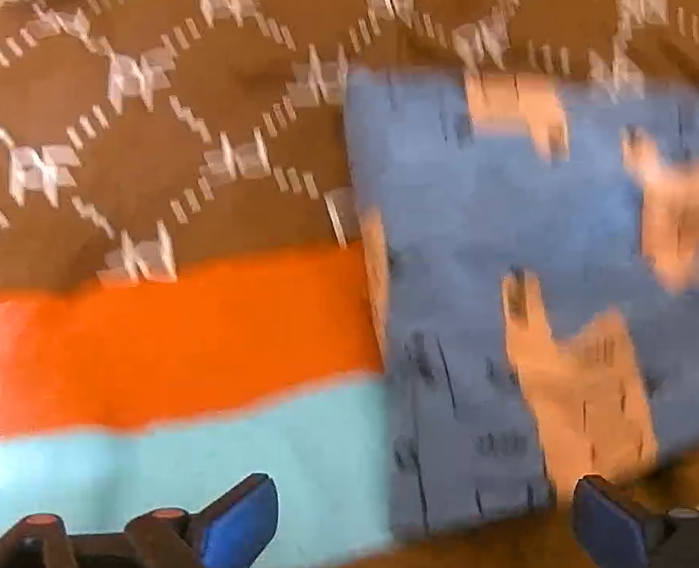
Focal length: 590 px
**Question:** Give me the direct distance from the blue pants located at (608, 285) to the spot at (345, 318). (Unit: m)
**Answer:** About 0.096 m

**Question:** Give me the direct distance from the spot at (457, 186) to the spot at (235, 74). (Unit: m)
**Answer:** About 0.150 m

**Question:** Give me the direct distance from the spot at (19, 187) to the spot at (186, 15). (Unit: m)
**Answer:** About 0.134 m

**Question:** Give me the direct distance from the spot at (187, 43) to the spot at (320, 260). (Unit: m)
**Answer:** About 0.151 m

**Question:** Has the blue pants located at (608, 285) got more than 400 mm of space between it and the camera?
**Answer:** No

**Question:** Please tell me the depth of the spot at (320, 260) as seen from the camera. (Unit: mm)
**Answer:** About 243 mm

